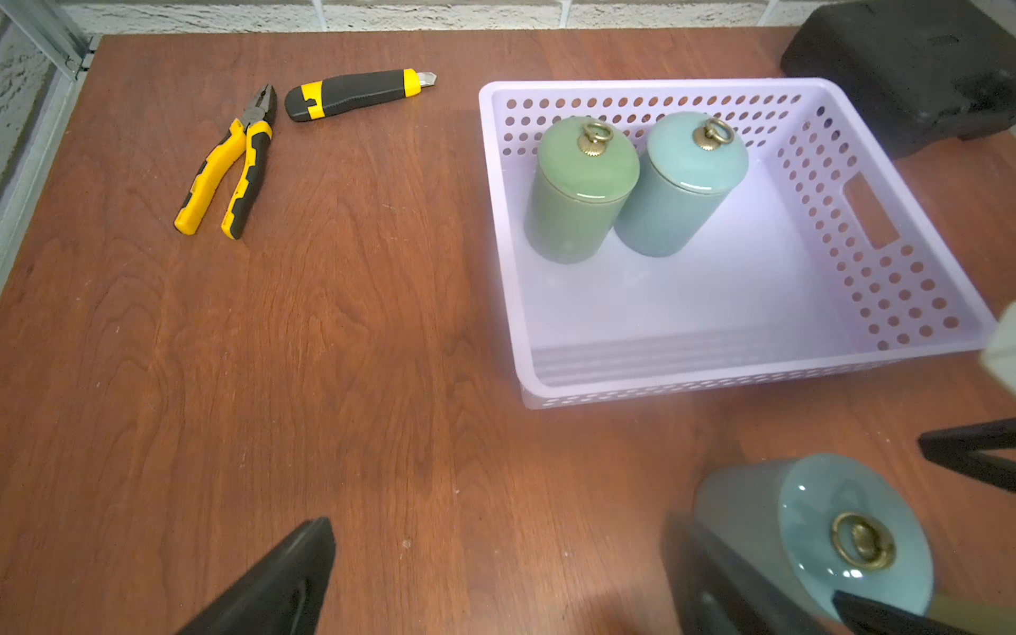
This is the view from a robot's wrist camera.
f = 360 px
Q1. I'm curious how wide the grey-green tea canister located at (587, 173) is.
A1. About 70 millimetres, judging by the image.

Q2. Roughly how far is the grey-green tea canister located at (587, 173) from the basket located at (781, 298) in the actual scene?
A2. My estimate is 230 millimetres.

